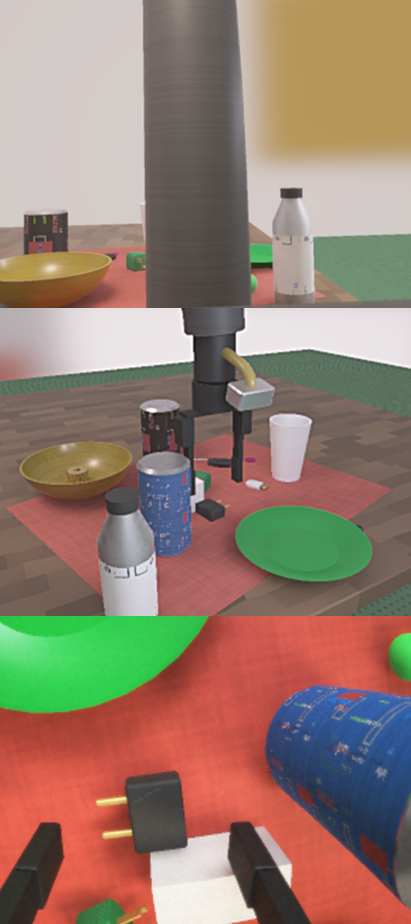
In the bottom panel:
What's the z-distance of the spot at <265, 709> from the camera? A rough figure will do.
0.19 metres

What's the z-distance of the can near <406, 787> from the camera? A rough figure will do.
0.09 metres

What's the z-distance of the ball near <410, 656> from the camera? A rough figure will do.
0.18 metres

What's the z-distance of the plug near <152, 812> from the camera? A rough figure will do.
0.18 metres

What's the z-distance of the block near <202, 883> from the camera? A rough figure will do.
0.16 metres

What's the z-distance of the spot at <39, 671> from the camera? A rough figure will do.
0.16 metres

